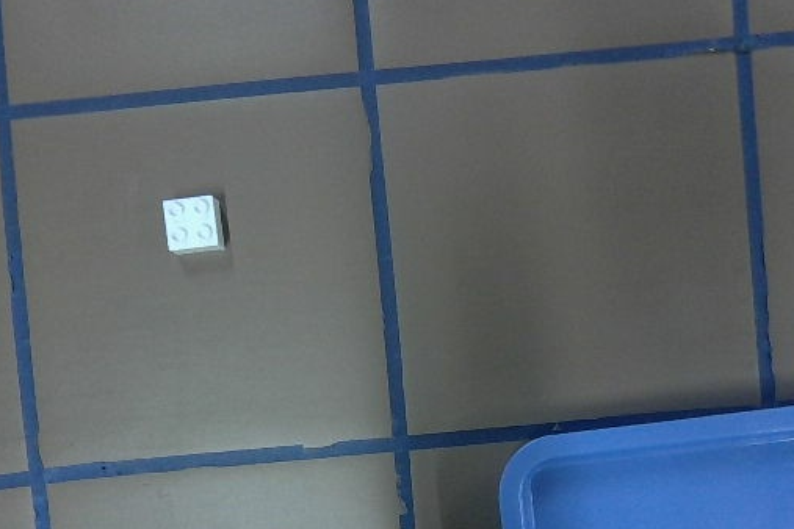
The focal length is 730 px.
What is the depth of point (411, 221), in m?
0.472
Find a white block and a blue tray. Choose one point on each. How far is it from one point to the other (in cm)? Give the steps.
White block: at (191, 218), depth ≈ 45.5 cm
Blue tray: at (729, 520), depth ≈ 47.2 cm
Gap across the image ≈ 39.5 cm
Depth gap = 47.2 - 45.5 = 1.7 cm
Straight-line distance = sqrt(gap across the image^2 + depth gap^2) = sqrt(39.5^2 + 1.7^2) = 39.5 cm
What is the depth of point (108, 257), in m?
0.475
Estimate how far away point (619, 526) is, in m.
0.473
